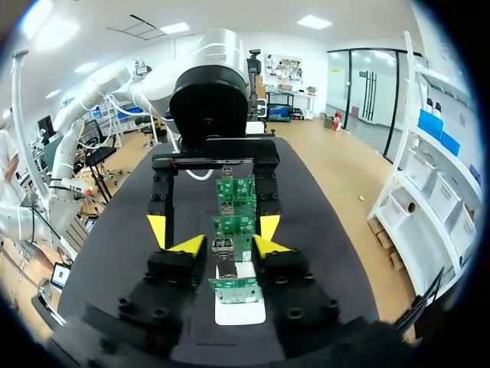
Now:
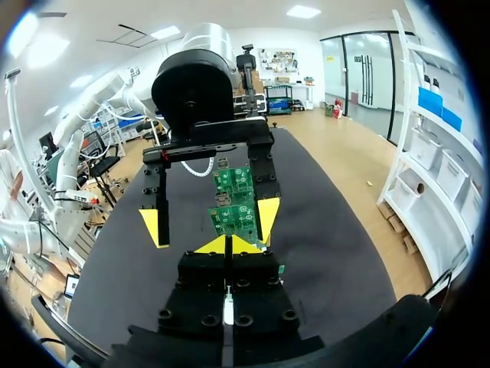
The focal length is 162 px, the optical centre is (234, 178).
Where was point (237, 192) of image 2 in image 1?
[237, 200]
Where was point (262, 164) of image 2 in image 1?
[267, 182]
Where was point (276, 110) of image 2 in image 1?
[276, 117]
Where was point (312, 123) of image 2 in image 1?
[310, 133]
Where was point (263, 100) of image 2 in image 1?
[264, 106]
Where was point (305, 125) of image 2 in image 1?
[303, 134]
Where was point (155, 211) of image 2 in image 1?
[163, 218]
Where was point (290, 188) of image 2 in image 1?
[285, 199]
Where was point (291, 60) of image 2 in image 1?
[296, 69]
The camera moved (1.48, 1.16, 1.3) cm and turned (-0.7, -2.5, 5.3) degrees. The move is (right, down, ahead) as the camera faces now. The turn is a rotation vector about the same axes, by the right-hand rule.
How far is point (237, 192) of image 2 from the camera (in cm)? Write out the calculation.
In image 1: (237, 200)
Lens distortion: small
With the camera's turn undone = (237, 200) rotated by (0.7, 2.5, -5.3) degrees = (246, 197)
Disparity in x = 246 - 237 = 9 px, too small to triangulate
Depth: about 25.5 cm
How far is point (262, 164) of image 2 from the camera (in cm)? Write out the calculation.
In image 1: (267, 182)
Lens distortion: small
With the camera's turn undone = (267, 182) rotated by (0.7, 2.5, -5.3) degrees = (275, 177)
Disparity in x = 275 - 262 = 13 px
Pixels from centre = 275 - 234 = 41 px
Depth = (focal length * move right - pixels from centre * move ahead) / disparity = (162 * 1.48 - 41 * 1.3) / 13 = (239.76 - 53.3) / 13 = 186.46 / 13 = 14.3 cm
